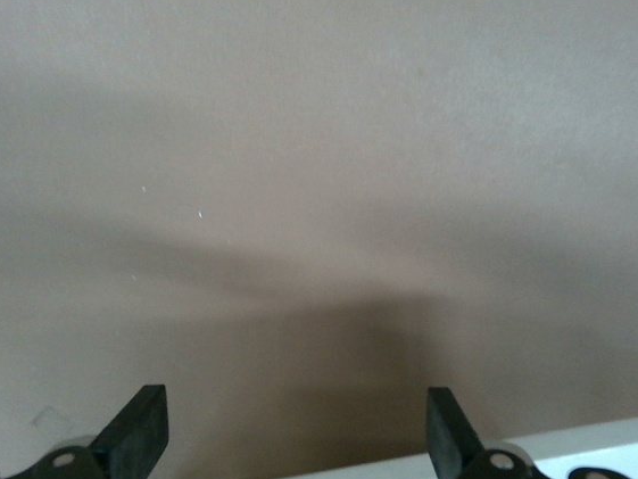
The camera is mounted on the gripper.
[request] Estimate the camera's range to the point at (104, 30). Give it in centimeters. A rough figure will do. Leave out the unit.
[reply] 24
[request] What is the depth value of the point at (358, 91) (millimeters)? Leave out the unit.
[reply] 256
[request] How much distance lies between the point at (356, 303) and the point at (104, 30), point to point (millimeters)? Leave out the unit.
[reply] 217
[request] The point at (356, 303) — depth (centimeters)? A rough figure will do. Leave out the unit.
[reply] 30
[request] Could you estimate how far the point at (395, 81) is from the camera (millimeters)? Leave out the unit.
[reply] 256
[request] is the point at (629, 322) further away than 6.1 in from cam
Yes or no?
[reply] yes
